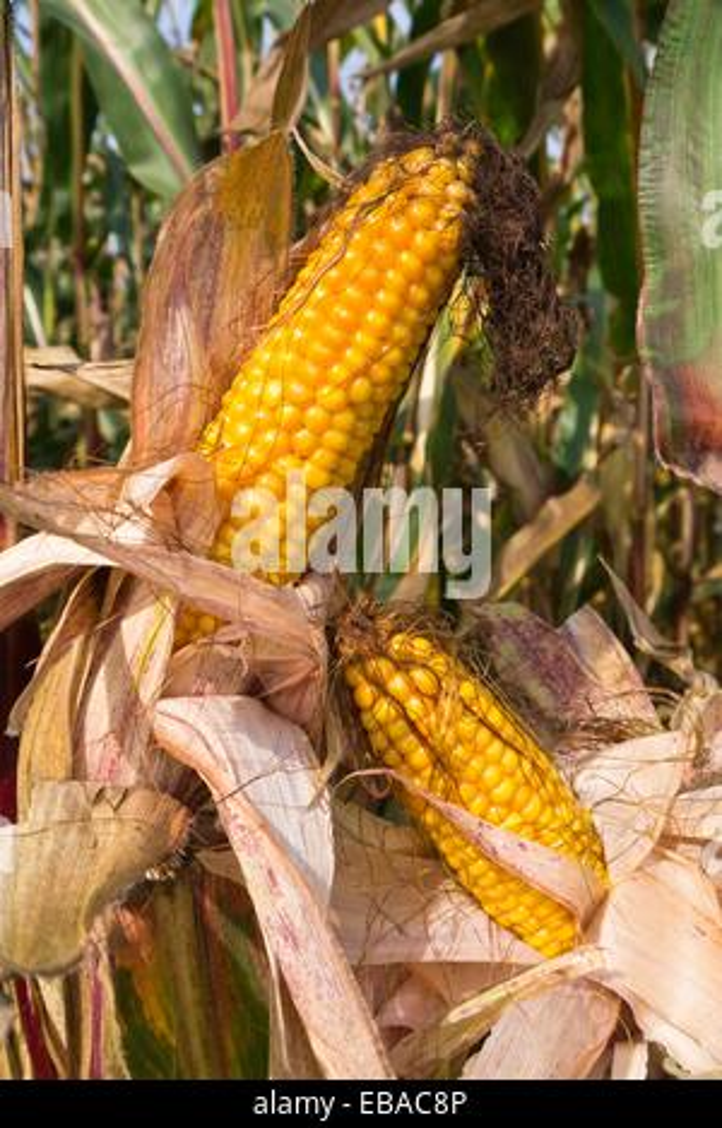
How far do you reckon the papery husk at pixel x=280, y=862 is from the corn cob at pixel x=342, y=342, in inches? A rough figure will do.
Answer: About 6 inches.
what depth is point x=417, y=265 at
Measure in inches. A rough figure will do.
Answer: About 28 inches.
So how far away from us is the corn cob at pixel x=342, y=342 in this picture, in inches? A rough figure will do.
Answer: About 28 inches.
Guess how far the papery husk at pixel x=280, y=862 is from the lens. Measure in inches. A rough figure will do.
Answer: About 27 inches.
